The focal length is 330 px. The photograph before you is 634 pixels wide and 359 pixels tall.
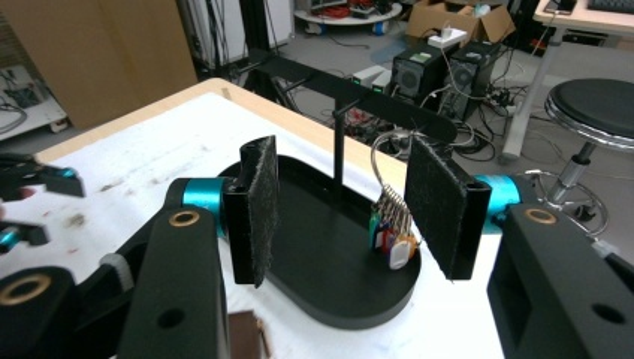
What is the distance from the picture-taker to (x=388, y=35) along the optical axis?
271.1cm

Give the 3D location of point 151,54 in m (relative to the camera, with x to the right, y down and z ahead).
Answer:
(-0.917, -0.692, 1.796)

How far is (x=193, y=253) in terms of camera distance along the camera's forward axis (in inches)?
2.47

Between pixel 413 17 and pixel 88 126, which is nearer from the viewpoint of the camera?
pixel 88 126

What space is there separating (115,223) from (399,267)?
14.77 inches

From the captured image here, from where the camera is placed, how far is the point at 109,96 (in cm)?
177.1

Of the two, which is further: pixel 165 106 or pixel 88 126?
pixel 88 126

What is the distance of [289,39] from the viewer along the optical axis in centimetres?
242.7

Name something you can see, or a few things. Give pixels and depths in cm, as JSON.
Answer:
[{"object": "keys", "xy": [391, 226], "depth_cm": 33.1}]

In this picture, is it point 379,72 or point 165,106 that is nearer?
point 165,106

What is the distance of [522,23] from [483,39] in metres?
0.409

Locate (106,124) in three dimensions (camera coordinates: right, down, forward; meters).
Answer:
(-0.424, -0.110, 0.653)

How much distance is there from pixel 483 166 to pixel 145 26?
1.841 m

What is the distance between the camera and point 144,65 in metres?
1.800

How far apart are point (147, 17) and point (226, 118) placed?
4.832ft

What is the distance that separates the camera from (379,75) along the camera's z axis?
1816 millimetres

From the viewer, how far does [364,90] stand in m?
0.297

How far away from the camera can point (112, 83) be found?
174.7cm
